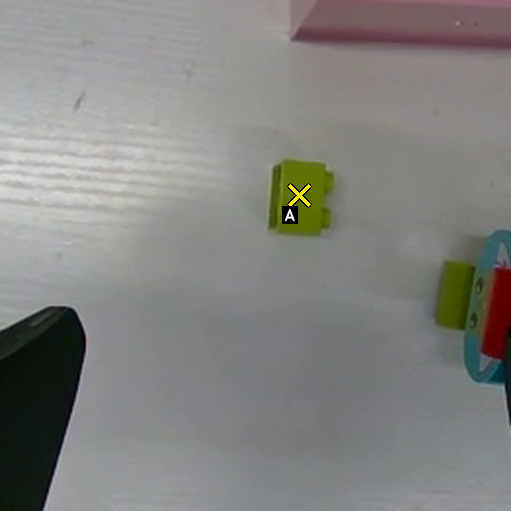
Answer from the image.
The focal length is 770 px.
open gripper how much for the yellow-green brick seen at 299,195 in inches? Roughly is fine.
1 inch or so.
